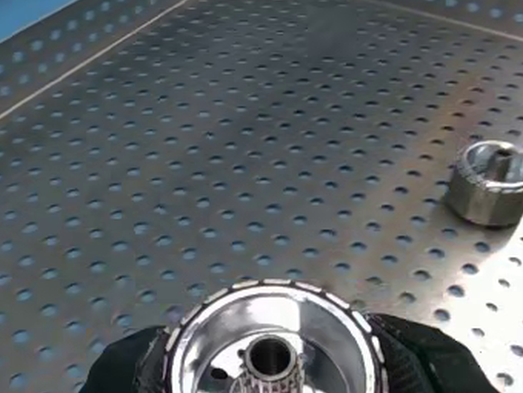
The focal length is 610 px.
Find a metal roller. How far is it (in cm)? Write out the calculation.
Pixel: (494, 178)
Endpoints: (475, 222), (508, 144)
Size in the image = √((508 − 475)² + (222 − 144)²) = 85 px
Real size ≈ 3.9 cm
Depth = focal length × real size / size in the image = 610 × 3.9 / 85 = 28.0 cm
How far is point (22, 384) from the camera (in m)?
0.228
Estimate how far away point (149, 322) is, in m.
0.246
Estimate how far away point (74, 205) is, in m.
0.293
